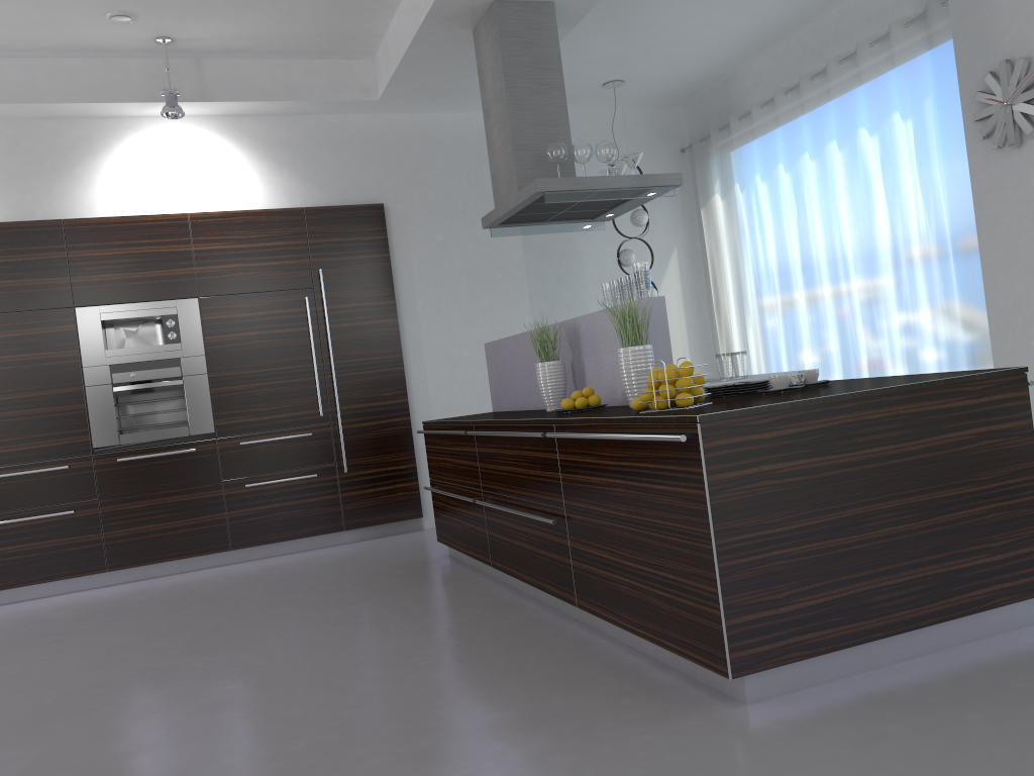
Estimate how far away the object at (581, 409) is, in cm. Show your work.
Edges: (555, 411), (608, 404)
True size ≈ 23.4 cm
Size in pixels = sqrt((608 - 555)^2 + (411 - 404)^2) = 53 px
Focal length ≈ 900 px
Depth = focal length * true size / size in pixels = 900 * 23.4 / 53 = 397.4 cm
